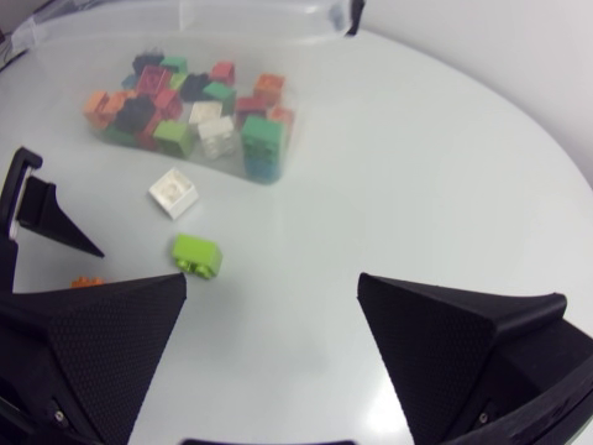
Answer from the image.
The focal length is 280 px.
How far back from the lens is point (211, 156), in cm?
23.8 cm
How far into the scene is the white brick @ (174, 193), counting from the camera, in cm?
22.7 cm
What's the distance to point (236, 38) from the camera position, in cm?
11.4 cm
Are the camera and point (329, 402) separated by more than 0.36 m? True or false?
False
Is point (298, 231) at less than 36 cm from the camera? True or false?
True
